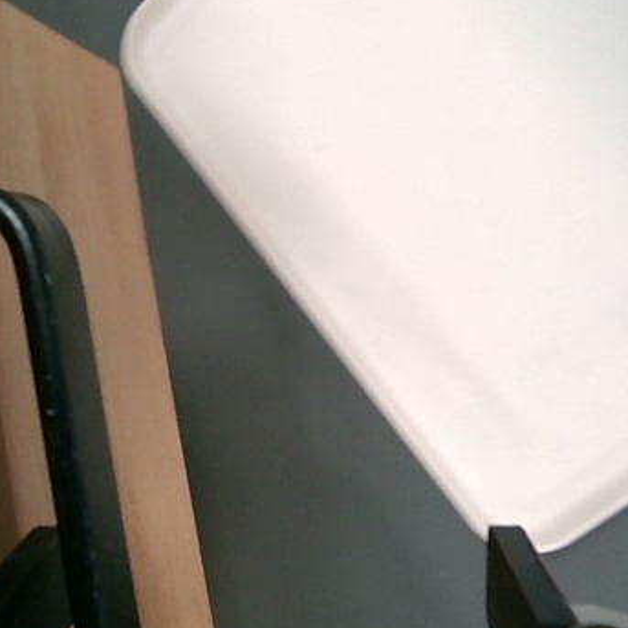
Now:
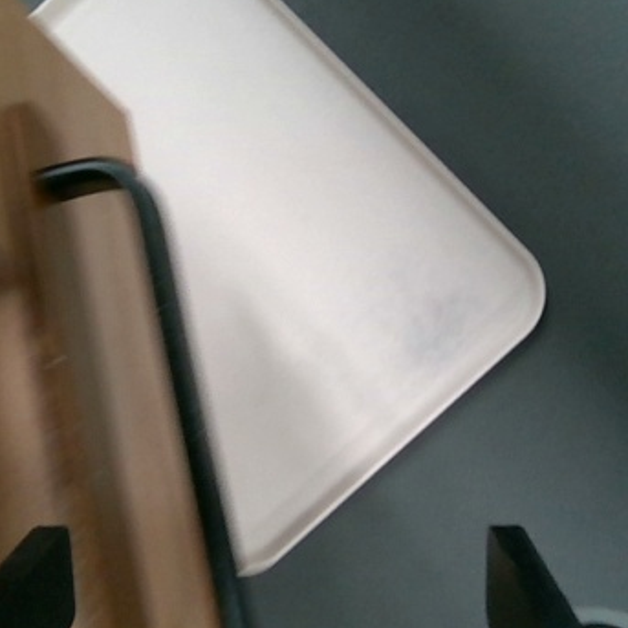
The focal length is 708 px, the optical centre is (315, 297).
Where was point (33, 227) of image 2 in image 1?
moved
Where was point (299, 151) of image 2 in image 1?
[619, 42]
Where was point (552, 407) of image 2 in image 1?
out of view
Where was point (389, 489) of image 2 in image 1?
out of view
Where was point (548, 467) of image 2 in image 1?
out of view
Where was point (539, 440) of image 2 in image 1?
out of view
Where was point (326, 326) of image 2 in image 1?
out of view
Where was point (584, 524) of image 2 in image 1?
out of view
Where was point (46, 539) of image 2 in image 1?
on the gripper
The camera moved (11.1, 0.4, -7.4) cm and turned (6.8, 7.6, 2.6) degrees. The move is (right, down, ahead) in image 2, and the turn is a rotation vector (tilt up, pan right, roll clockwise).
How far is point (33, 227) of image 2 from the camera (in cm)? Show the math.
Same point in image 1: it moved, so can't triangulate
Estimated depth ~ 19.9 cm
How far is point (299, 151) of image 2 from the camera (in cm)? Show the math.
Same point in image 1: (619, 42)
Lens distortion: small
With the camera's turn undone = (619, 42) rotated by (-6.8, -7.6, -2.6) degrees = (496, 132)
Disparity in x = 496 - 299 = 197 px
Pixels from centre = 496 - 315 = 181 px
Depth = (focal length * move right - pixels from centre * move ahead) / disparity = (708 * 11.1 - 181 * (-7.4)) / 197 = (7858.8 - (-1339.4)) / 197 = 9198.2 / 197 = 46.7 cm
